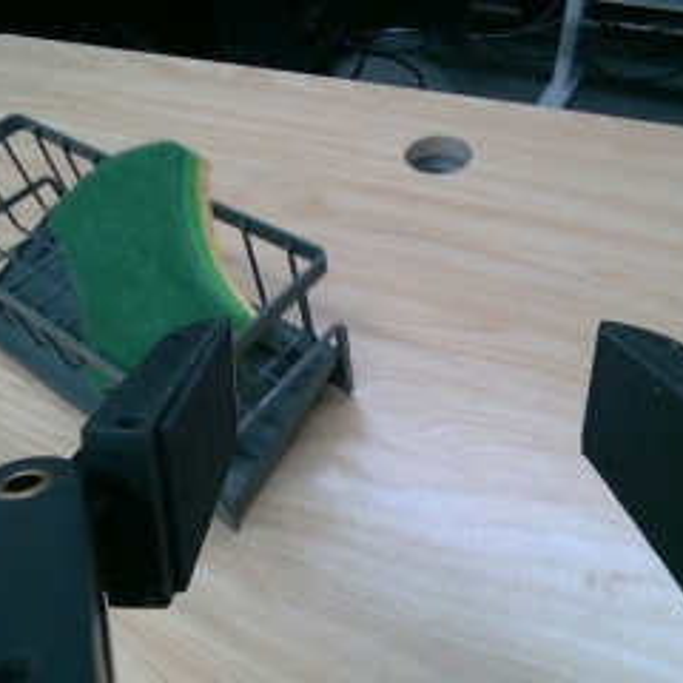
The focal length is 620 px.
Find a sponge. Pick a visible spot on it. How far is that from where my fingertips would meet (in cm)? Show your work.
Where the fingertips would meet: at (409, 377), depth ≈ 11.2 cm
Sponge: at (132, 226), depth ≈ 25.9 cm
Forward = object depth − fingertip depth = 25.9 − 11.2 = 14.7 cm
Right of the fingertips ≈ -10.5 cm
Down from the fingertips ≈ -5.5 cm
Straight-line distance = √(forward² + right² + down²) = √(14.7² + (-10.5)² + (-5.5)²) = 18.9 cm
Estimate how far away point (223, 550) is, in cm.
28.1
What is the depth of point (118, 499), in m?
0.070
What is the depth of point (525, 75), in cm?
176.7
